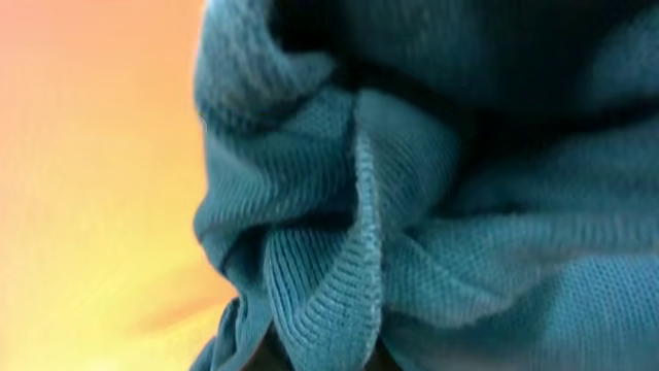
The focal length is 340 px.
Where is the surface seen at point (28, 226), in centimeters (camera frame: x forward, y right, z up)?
(41.3, -37.3, -5.2)

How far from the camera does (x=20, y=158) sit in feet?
1.193

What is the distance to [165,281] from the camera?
53.5cm

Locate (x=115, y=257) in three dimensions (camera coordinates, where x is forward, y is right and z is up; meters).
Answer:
(0.479, -0.304, -0.105)

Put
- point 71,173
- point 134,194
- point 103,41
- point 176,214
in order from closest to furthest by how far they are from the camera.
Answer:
point 103,41 < point 71,173 < point 134,194 < point 176,214

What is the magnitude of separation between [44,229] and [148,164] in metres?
0.165

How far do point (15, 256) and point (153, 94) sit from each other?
11.81 inches

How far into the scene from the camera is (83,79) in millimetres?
348

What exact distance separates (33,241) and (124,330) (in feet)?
0.774

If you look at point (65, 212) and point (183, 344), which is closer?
point (65, 212)

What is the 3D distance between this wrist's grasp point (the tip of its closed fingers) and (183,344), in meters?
0.575

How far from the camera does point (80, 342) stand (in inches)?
22.34

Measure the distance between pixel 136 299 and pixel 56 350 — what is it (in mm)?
179

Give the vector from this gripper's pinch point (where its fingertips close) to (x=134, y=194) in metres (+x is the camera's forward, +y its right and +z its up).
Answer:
(0.331, -0.246, 0.022)

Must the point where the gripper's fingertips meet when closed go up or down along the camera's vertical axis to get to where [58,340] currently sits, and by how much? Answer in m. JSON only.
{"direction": "down", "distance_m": 0.226}

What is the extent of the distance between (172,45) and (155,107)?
69 millimetres

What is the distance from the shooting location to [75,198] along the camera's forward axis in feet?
1.337

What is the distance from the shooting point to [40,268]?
457mm

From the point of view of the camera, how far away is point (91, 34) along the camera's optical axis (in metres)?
0.339

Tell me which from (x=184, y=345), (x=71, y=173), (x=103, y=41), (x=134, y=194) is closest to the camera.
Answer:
(x=103, y=41)

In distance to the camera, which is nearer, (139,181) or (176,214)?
(139,181)

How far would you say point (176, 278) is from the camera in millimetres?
536

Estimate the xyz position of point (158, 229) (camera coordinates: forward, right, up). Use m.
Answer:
(0.468, -0.237, -0.063)

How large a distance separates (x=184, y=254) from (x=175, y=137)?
20.2 cm

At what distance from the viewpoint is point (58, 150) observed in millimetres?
370

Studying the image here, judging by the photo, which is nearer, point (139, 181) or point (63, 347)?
point (139, 181)
